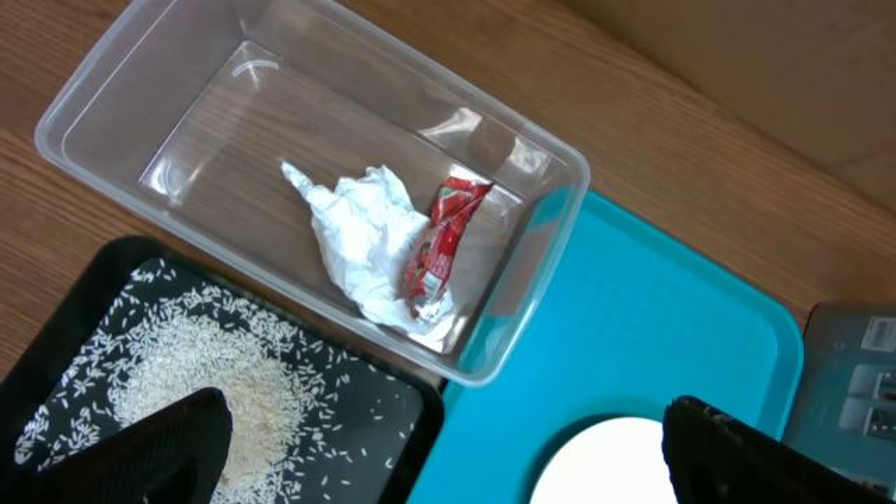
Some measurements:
[request] From where this photo was taken, how far away is the black tray at (86, 312)? [centimetres]
[reply] The depth is 32.7 centimeters.
[request] Is the white tissue at (368, 224) inside 50 centimeters of the manipulator's finger tips?
[reply] yes
[request] Is the red wrapper at (462, 193) at a distance of less than 50 centimeters from the tips of the gripper fingers?
[reply] yes
[request] In which direction and by how much should the end effector translate sideways to align with the black tray at (86, 312)? [centimetres]
[reply] Probably 26.4 centimeters to the left.
